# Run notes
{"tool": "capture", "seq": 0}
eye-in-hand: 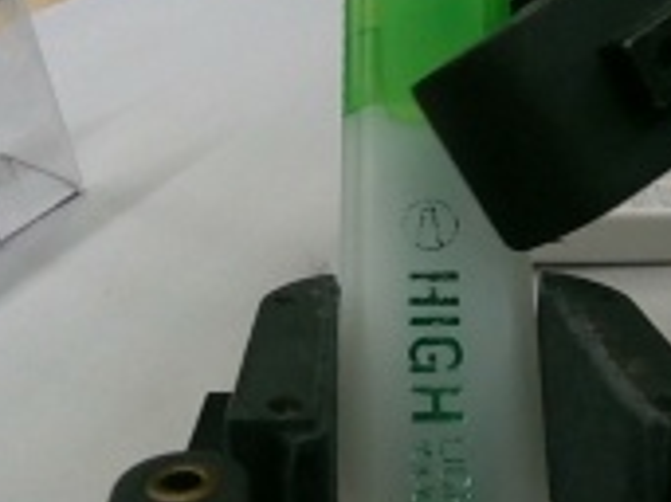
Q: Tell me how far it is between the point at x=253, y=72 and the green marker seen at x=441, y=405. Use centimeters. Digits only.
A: 33.6
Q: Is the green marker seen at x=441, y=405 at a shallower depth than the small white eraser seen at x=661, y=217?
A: Yes.
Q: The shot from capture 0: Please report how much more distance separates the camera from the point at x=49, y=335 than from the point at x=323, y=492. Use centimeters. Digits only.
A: 19.7
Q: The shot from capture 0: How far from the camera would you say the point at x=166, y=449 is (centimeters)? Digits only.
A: 22.3
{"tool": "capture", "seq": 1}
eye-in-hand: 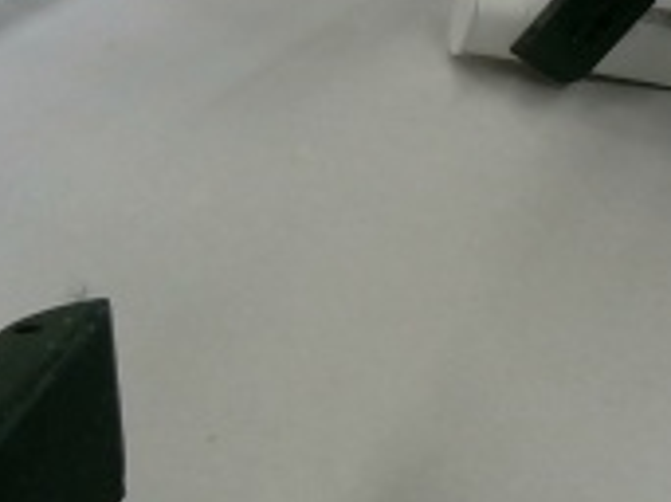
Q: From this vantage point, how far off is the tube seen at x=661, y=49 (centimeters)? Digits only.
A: 26.7
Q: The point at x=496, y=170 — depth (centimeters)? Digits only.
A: 24.5
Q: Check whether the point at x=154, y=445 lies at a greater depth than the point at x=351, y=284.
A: No.
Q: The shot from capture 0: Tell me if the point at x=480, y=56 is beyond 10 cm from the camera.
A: No.
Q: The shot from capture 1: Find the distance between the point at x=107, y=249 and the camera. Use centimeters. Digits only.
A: 20.9
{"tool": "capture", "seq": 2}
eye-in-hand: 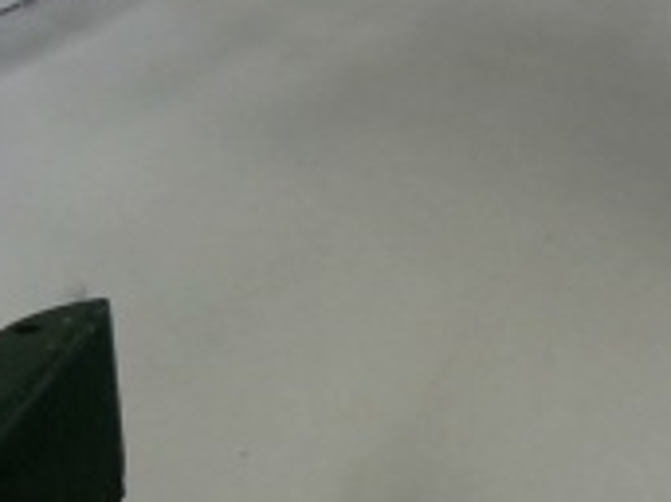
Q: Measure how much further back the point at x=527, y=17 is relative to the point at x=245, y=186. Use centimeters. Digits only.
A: 9.5
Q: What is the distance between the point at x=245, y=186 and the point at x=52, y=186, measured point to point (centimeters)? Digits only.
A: 5.1
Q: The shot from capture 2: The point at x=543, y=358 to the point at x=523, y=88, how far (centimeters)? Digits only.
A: 12.4
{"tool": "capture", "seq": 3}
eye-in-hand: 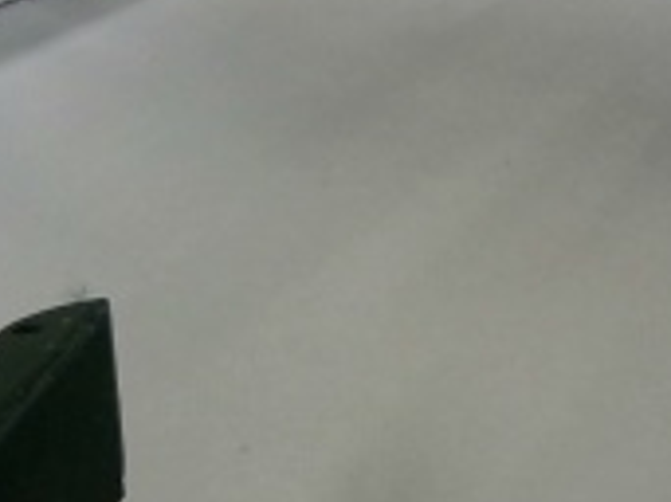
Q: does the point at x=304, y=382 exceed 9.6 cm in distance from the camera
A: Yes.
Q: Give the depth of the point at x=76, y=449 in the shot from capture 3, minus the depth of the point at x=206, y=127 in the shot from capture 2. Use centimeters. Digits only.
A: -17.5
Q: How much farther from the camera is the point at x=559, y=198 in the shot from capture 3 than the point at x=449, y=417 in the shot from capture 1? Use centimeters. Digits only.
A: 7.1
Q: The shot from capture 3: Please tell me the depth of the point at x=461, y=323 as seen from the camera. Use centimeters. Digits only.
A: 21.2
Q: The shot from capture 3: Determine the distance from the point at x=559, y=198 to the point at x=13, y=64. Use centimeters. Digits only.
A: 17.1
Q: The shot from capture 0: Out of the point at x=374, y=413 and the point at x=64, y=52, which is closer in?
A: point at x=374, y=413
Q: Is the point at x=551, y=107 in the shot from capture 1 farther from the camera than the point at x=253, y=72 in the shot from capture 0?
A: No.
